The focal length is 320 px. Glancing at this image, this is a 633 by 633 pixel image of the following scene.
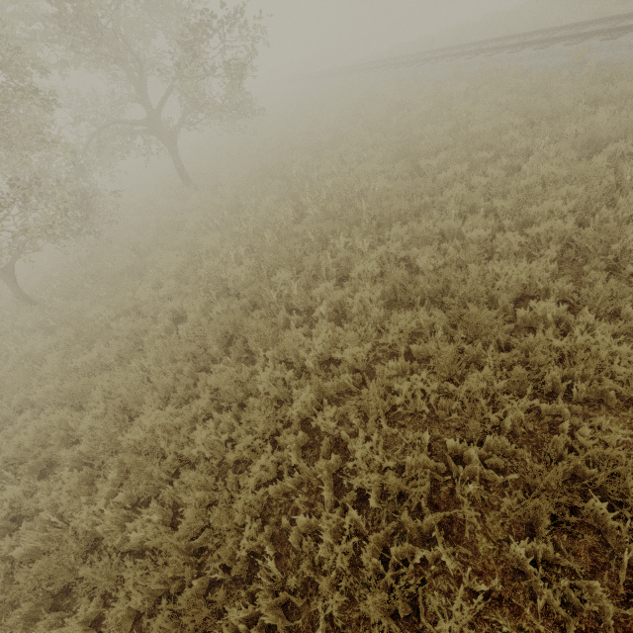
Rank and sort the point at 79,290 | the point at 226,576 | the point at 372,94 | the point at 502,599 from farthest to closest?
1. the point at 372,94
2. the point at 79,290
3. the point at 226,576
4. the point at 502,599

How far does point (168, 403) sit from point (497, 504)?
5.10 metres

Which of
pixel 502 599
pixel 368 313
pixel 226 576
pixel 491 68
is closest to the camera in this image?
pixel 502 599

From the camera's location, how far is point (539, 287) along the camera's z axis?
461cm

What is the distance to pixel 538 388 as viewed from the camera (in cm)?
356

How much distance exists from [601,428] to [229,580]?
430cm

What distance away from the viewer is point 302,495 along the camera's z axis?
386 centimetres

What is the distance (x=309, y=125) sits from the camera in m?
18.2

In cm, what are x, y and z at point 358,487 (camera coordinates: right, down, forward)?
(46, 188, 349)

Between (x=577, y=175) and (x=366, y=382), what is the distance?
580cm

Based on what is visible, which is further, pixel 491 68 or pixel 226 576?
pixel 491 68

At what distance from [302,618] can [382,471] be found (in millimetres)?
1560

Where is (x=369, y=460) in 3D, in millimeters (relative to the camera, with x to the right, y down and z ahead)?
(652, 1773, 3898)

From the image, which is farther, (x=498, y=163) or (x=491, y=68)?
(x=491, y=68)

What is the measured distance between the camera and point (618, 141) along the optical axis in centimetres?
669

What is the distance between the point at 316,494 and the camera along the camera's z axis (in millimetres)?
3818

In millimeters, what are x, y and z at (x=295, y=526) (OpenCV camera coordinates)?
(-230, 2268, 3416)

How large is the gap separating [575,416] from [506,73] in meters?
13.5

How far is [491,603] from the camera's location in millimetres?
2713

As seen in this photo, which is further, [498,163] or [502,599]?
[498,163]

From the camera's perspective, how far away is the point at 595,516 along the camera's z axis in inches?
109

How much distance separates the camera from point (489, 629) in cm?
261
